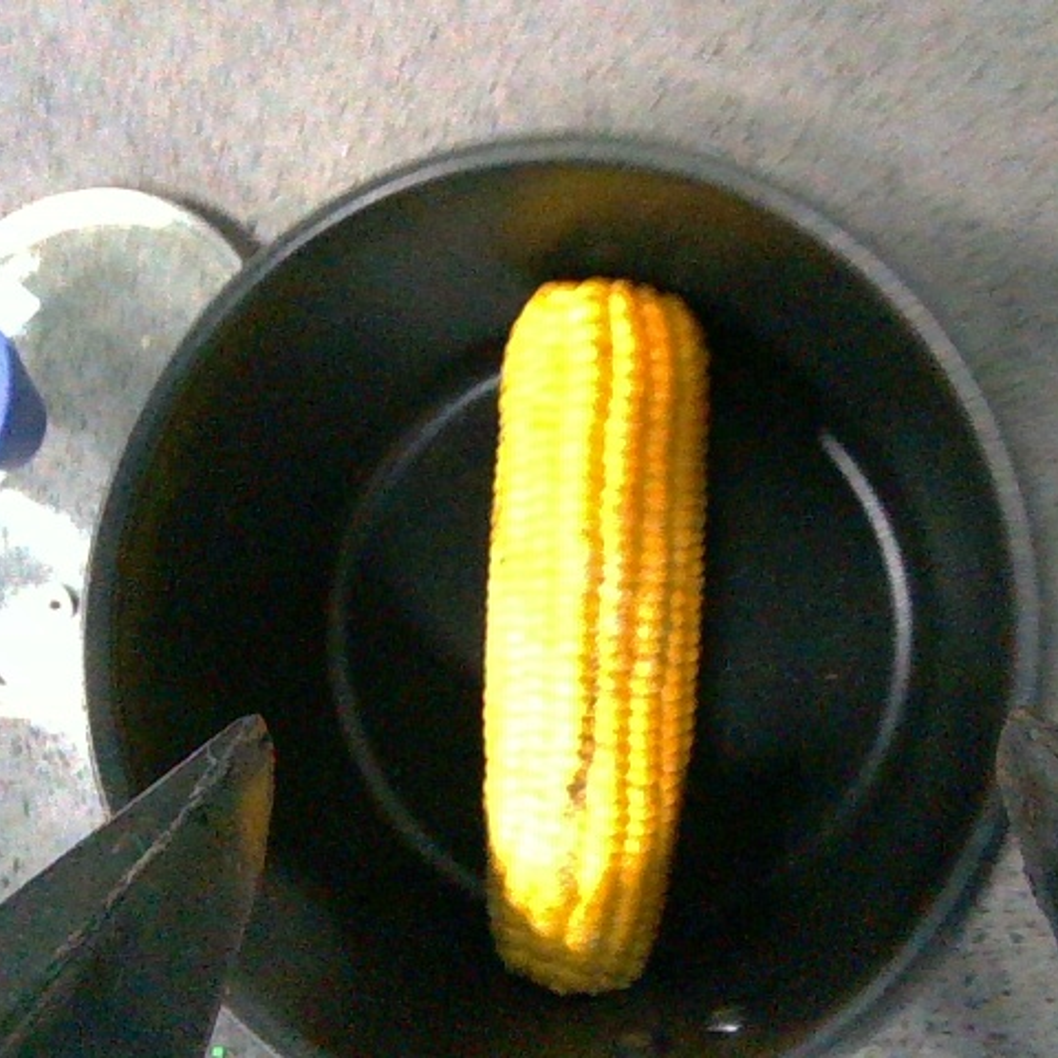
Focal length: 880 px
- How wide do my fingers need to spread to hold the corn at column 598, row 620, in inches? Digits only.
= 1.8
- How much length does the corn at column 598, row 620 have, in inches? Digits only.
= 5.9
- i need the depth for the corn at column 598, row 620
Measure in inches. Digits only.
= 7.2
